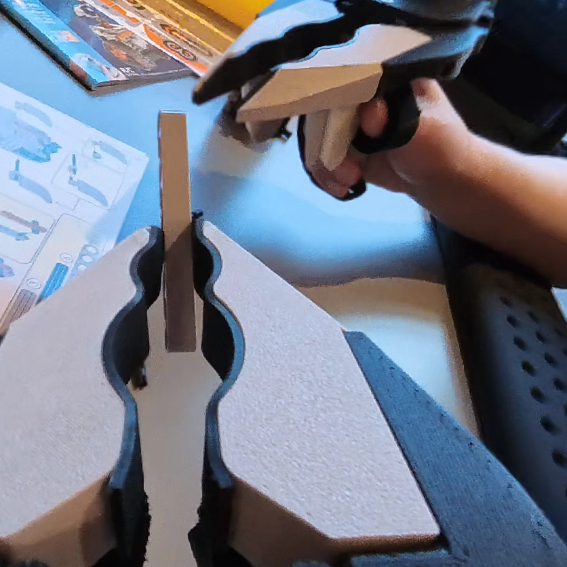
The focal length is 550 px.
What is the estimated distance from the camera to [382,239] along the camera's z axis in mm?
427

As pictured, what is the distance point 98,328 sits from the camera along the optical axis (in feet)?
0.302

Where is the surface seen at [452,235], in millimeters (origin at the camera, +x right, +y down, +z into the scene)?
(128, -39, 473)

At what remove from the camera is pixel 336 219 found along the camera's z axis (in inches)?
16.12

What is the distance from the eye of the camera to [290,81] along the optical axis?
0.718 feet

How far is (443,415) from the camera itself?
86 mm

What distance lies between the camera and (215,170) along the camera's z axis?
1.188 ft

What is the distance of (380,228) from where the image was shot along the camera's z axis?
0.438m

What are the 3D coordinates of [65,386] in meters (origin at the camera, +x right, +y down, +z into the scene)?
(-0.034, 0.016, 0.080)

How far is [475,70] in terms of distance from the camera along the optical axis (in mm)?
1277

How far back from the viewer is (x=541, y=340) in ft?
1.338

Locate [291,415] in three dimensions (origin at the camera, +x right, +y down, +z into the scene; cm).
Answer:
(0.0, 1.9, 8.1)
